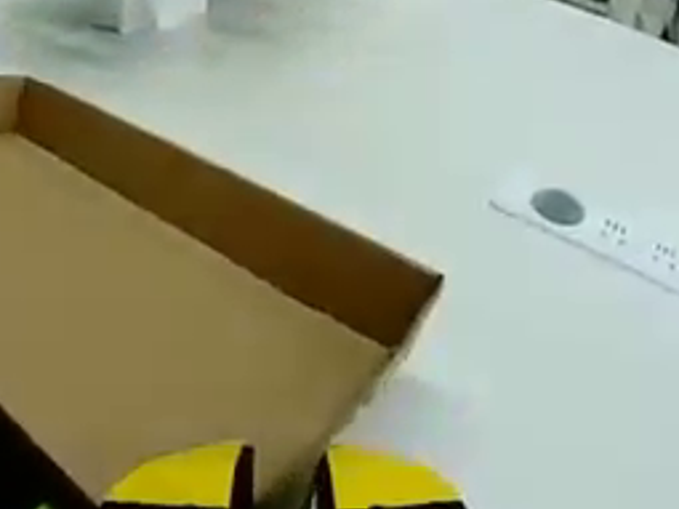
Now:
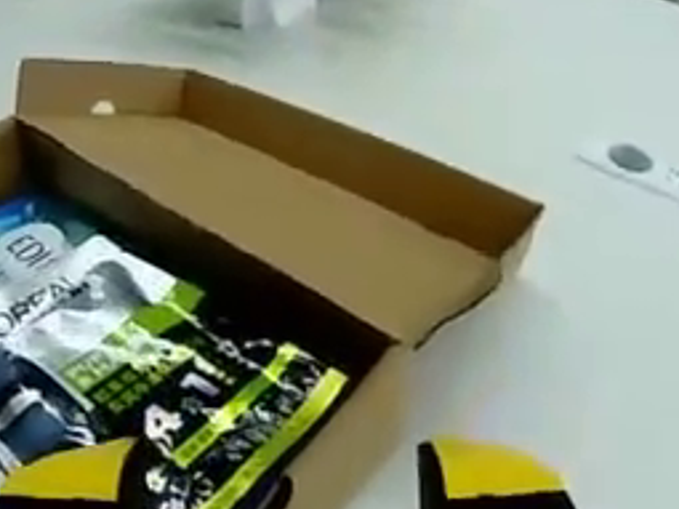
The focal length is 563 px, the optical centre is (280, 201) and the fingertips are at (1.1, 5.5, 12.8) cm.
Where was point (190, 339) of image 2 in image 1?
out of view
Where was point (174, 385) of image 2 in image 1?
out of view
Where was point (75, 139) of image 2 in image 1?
out of view
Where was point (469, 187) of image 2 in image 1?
[356, 251]
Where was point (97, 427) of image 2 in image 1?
out of view
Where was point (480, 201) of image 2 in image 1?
[368, 269]
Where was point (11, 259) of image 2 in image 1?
out of view
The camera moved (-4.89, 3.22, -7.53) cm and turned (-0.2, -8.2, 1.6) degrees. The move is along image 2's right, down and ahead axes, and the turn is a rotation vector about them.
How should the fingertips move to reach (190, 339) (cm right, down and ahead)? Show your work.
Same point in image 1: out of view, so can't triangulate
Depth ≈ 22.5 cm
Right of the camera ≈ -3.7 cm
Down from the camera ≈ 5.7 cm
Offset = (right, down, depth) - fingertips = (-3.7, 5.7, 22.5) - (1.1, 5.5, 12.8) = (-4.8, 0.2, 9.7) cm
Between the fingers? no
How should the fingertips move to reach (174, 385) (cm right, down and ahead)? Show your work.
Same point in image 1: out of view, so can't triangulate
Depth ≈ 20.5 cm
Right of the camera ≈ -4.0 cm
Down from the camera ≈ 7.1 cm
Offset = (right, down, depth) - fingertips = (-4.0, 7.1, 20.5) - (1.1, 5.5, 12.8) = (-5.1, 1.6, 7.7) cm
Between the fingers? no
